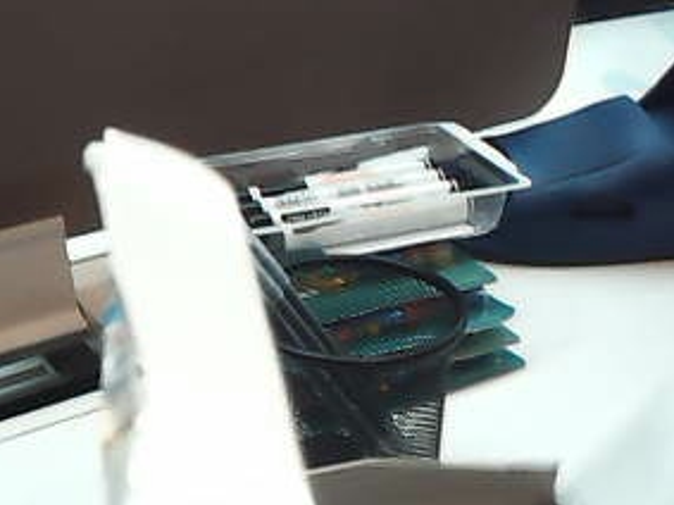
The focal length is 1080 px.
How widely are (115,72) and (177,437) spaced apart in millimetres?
539

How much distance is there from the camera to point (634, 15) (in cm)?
117.4

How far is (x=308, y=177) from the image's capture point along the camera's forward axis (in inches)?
24.08

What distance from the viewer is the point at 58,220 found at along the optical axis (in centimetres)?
59.8

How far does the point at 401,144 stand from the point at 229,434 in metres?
0.536

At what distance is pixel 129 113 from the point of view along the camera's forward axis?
63.5 centimetres

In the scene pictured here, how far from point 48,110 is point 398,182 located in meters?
0.200

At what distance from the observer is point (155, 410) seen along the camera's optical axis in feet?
0.357

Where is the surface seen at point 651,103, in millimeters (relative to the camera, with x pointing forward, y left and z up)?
(732, -197, 93)

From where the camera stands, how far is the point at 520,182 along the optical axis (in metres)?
0.574

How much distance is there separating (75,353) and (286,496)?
49.5 cm

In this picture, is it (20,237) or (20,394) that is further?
(20,237)

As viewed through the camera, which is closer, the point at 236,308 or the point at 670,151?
the point at 236,308

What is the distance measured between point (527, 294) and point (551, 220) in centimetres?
5.2

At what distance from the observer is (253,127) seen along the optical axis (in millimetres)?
694

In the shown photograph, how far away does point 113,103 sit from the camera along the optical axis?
627mm

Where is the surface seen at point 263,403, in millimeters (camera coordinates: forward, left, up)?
(113, 8, -16)

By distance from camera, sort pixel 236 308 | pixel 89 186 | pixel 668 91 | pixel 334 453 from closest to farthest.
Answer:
1. pixel 236 308
2. pixel 334 453
3. pixel 89 186
4. pixel 668 91

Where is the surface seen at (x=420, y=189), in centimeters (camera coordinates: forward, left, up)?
(59.8, -4.4, 3.3)

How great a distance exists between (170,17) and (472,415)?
11.15 inches

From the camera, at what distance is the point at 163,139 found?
65.7cm

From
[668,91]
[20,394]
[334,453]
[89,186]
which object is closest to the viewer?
[334,453]

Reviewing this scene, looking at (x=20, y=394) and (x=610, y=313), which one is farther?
(x=610, y=313)
